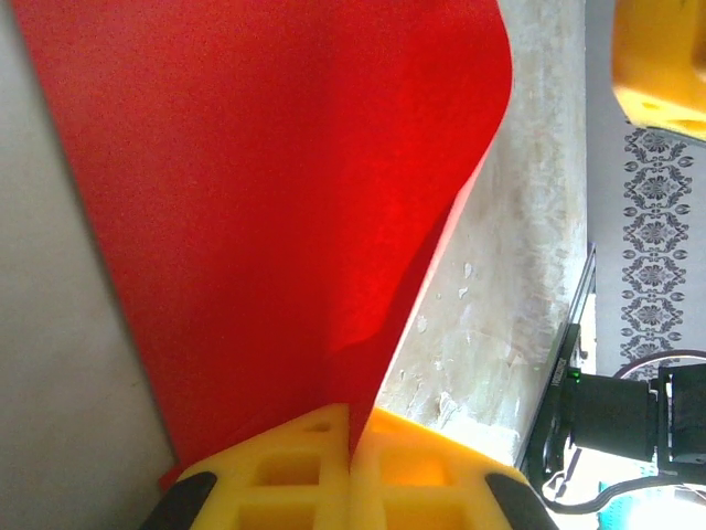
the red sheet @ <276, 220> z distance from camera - 8.4 cm
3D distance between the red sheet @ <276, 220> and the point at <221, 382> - 3.2 cm
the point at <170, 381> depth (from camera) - 6.9 cm
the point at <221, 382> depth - 7.6 cm
